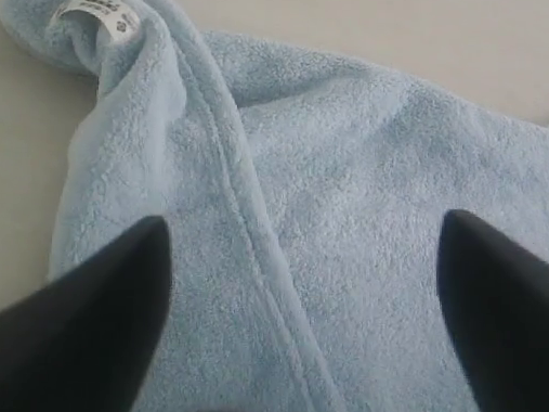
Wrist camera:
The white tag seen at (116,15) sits 295 millimetres from the camera.
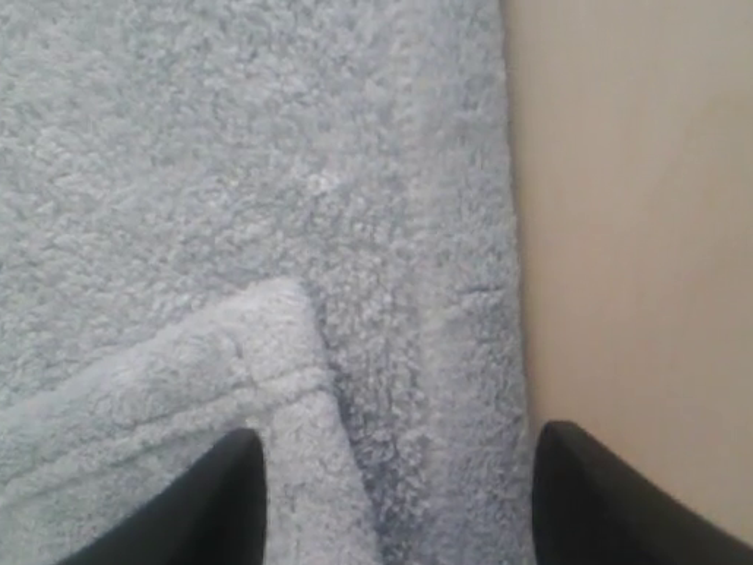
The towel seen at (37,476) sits 167 millimetres from the camera.
